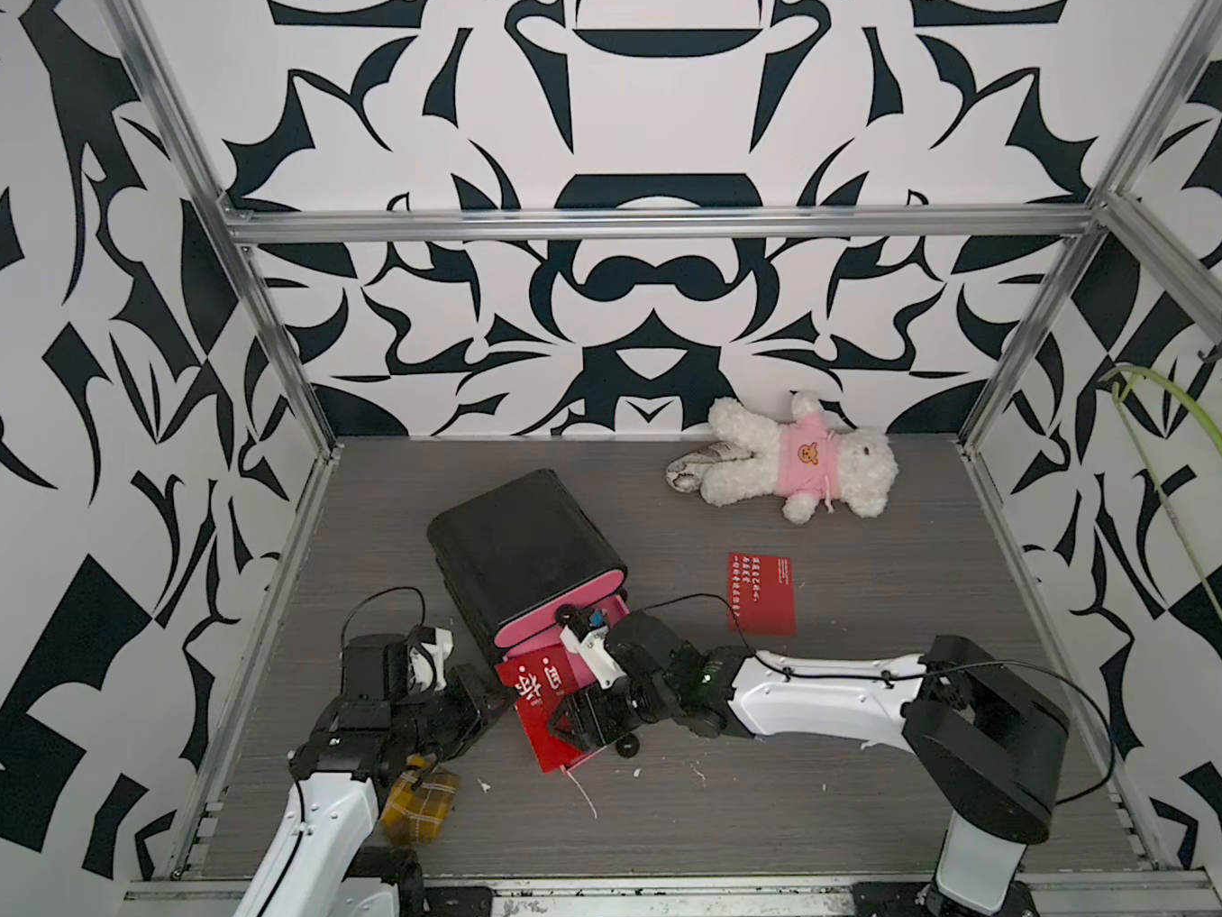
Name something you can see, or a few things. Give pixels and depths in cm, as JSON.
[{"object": "aluminium frame back crossbar", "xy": [239, 221], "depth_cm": 93.0}, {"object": "white teddy bear pink shirt", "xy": [814, 460], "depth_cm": 109.3}]
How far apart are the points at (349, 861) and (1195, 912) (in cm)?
91.9
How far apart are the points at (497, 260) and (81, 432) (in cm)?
55.7
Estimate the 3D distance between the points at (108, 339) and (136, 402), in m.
0.077
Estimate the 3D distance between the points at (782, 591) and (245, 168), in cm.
94.6
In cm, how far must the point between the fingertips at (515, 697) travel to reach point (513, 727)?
3.5
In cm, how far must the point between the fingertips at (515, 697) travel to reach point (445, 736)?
12.2
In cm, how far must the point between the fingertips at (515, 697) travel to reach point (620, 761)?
15.7
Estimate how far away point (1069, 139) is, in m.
0.879
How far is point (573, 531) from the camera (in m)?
0.892
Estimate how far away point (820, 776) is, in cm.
86.5
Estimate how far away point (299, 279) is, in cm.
102.2
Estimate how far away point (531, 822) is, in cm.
82.9
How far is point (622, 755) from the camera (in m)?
0.844
